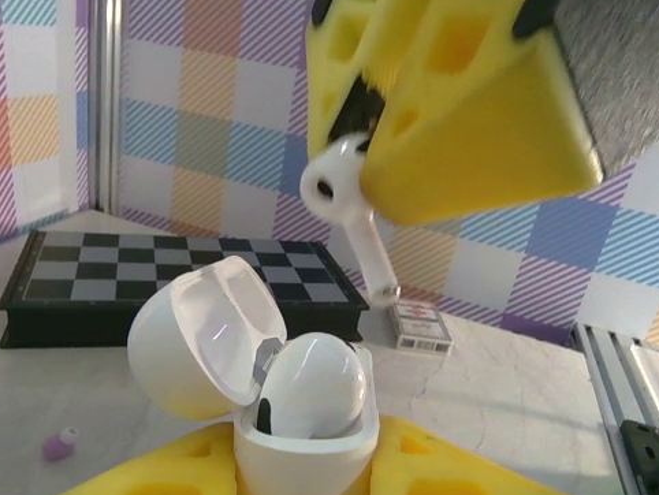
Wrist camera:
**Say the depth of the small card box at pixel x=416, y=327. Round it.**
0.60 m

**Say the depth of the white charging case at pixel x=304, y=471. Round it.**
0.07 m

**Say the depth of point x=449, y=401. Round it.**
0.52 m

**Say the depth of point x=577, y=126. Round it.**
0.09 m

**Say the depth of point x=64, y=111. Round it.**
0.75 m

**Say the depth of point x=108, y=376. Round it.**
0.46 m

